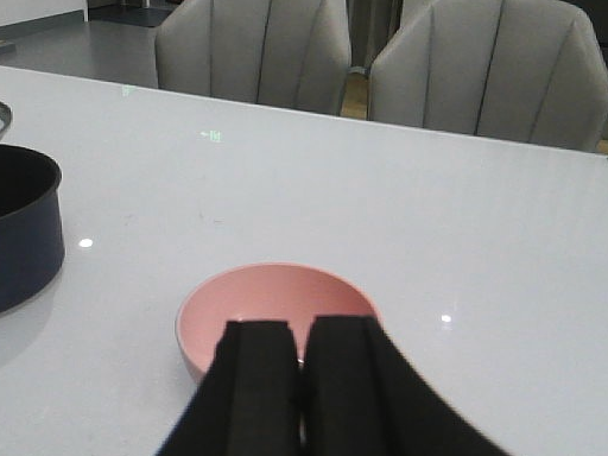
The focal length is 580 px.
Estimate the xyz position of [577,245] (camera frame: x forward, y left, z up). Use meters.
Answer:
(0.625, -0.286, -0.017)

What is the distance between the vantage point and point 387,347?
0.101m

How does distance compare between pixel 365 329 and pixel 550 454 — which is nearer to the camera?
pixel 365 329

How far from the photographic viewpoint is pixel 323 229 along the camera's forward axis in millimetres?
616

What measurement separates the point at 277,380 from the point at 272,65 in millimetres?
1389

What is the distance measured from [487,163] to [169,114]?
478mm

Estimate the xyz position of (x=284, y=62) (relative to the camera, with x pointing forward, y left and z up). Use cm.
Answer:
(138.8, 4.7, 39.8)

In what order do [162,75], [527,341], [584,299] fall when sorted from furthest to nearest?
[162,75], [584,299], [527,341]

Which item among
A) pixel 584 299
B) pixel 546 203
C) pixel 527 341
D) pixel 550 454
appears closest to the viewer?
pixel 550 454

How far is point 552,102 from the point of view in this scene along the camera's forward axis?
47.29 inches

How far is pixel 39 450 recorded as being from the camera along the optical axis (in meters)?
0.357

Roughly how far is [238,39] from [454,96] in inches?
20.94

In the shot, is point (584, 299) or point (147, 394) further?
point (584, 299)

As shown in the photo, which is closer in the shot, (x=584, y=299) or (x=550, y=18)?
(x=584, y=299)

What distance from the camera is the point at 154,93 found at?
0.993m

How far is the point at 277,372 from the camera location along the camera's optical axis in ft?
0.303

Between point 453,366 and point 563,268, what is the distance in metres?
0.205

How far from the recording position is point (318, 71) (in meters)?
1.315

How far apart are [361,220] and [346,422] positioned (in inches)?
22.14

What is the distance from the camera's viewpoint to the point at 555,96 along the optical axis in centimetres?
119.5

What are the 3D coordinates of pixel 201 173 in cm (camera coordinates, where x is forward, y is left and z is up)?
(71.5, 12.7, 6.7)

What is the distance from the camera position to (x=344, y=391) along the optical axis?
0.088 m
